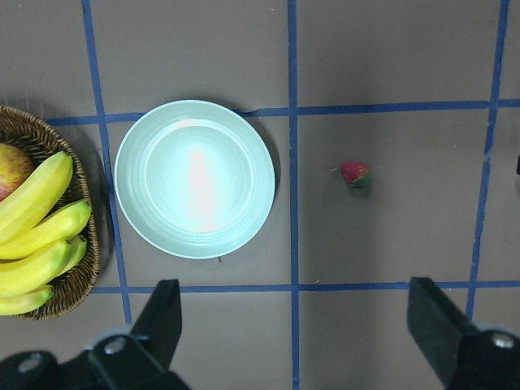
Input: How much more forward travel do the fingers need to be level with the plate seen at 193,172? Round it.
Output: 32 centimeters
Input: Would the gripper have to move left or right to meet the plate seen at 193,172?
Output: left
